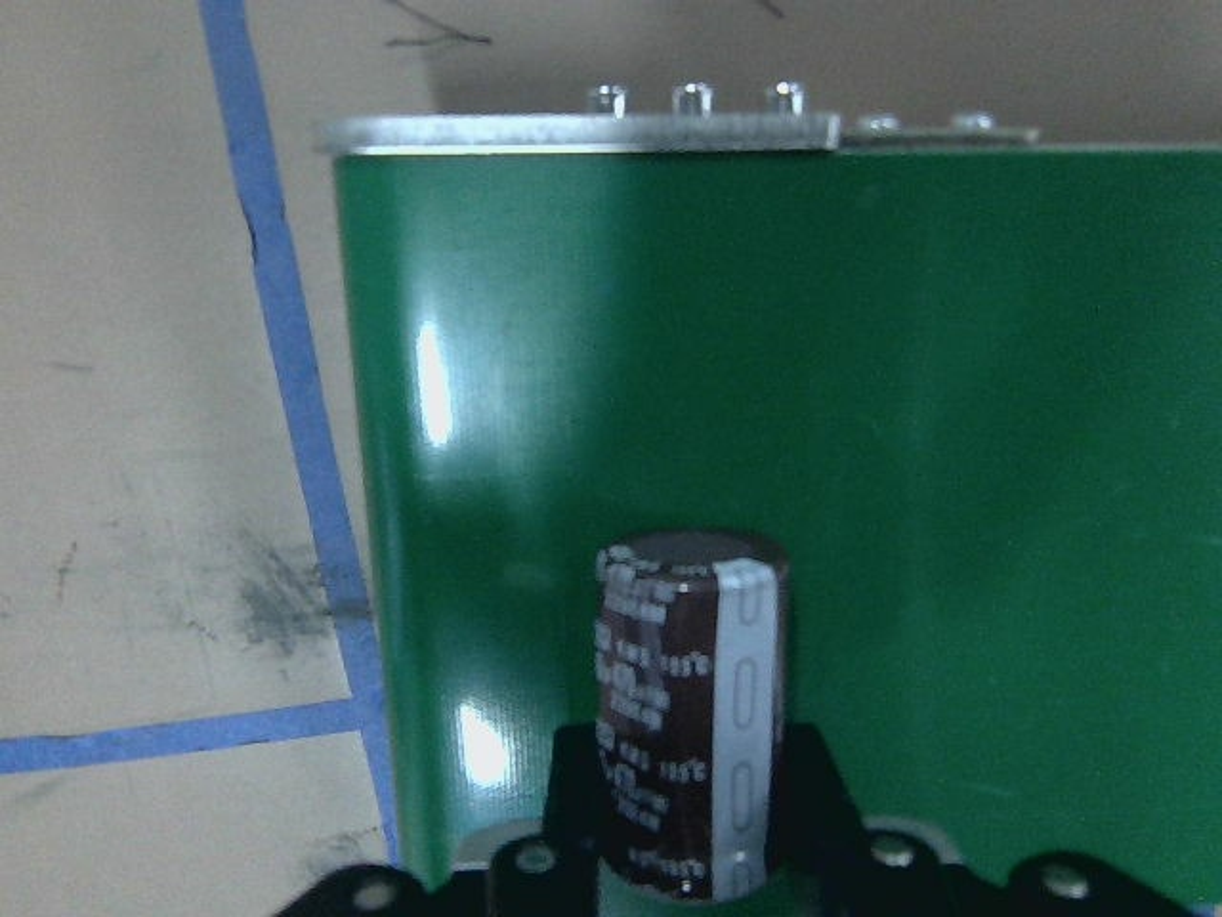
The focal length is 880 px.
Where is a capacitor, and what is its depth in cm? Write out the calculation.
Location: (688, 717)
Endpoints: (596, 717), (783, 717)
Apparent size = 783 − 596 = 187 px
Actual size ≈ 3.0 cm
Depth = focal length × actual size ÷ apparent size = 880 × 3.0 ÷ 187 = 14.1 cm
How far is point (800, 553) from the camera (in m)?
0.158
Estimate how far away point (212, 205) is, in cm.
20.4
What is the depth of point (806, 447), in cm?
15.3
